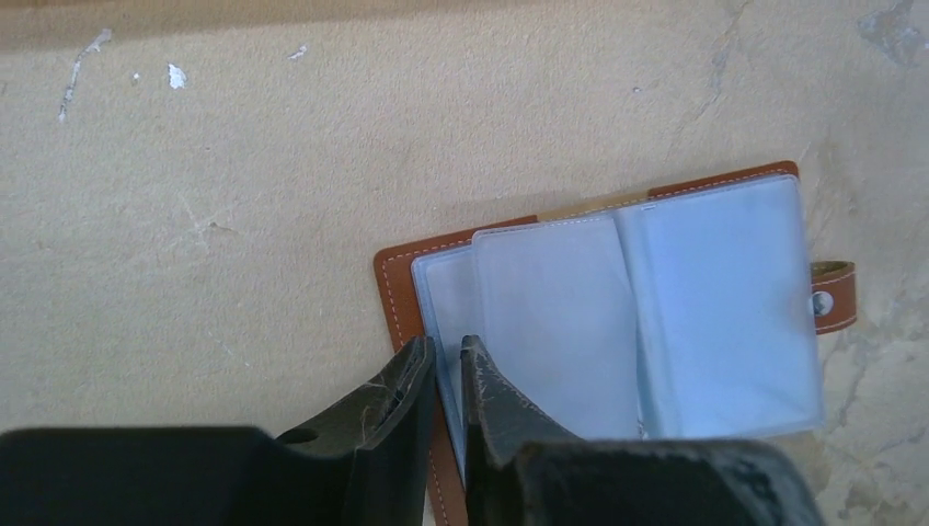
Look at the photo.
L/R offset to the brown wallet near (834, 273): Right 14 centimeters
the brown wallet near (834, 273) distance along gripper axis: 3 centimeters
